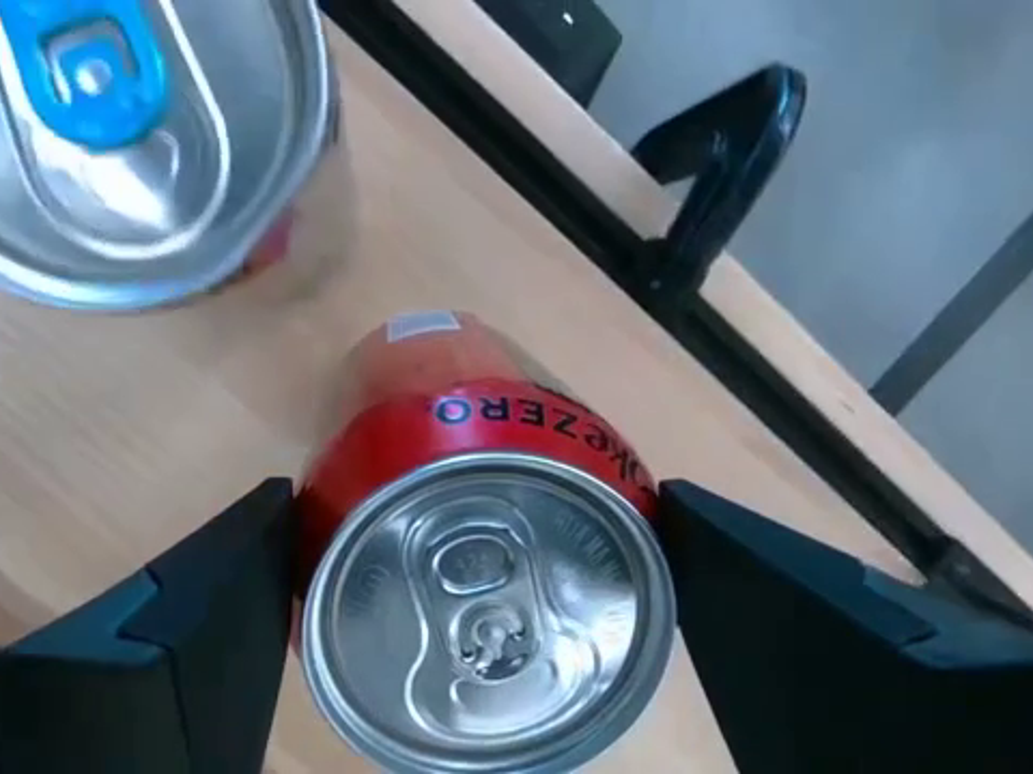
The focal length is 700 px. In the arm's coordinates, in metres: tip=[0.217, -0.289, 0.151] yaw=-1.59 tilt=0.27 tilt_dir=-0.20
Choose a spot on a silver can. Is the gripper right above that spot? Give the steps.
Silver can: pixel (489, 624)
Going straight down, the gripper lands at: (496, 507)
Offset right in the picture ≈ -0.002 m
Offset up in the picture ≈ -0.015 m
Picture right, in the arm's axes = (cos(yaw), sin(yaw)) = (cos(-1.59), sin(-1.59)) = (-0.019, -1.000)
Picture up, in the arm's axes = (-sin(yaw), cos(yaw)) = (1.000, -0.019)
Move = offset right × picture right + offset up × picture up = -0.002 × (-0.019, -1.000) + (-0.015) × (1.000, -0.019) = (-0.015, 0.002) m
Target = tip + move = (0.217, -0.289) + (-0.015, 0.002) = (0.202, -0.287) m
Length of the move = √((-0.015)² + 0.002²) = 0.015 m
Lined up (within 0.02 m)? 0.015 < 0.02, so yes
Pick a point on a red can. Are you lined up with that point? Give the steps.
Red can: pixel (446, 394)
Going straight down, the gripper lands at: (496, 507)
Offset right in the picture ≈ -0.007 m
Offset up in the picture ≈ 0.018 m
Picture right, in the arm's axes = (cos(yaw), sin(yaw)) = (cos(-1.59), sin(-1.59)) = (-0.019, -1.000)
Picture up, in the arm's axes = (-sin(yaw), cos(yaw)) = (1.000, -0.019)
Move = offset right × picture right + offset up × picture up = -0.007 × (-0.019, -1.000) + 0.018 × (1.000, -0.019) = (0.018, 0.007) m
Target = tip + move = (0.217, -0.289) + (0.018, 0.007) = (0.235, -0.282) m
Length of the move = √(0.018² + 0.007²) = 0.019 m
Lined up (within 0.02 m)? 0.019 < 0.02, so yes
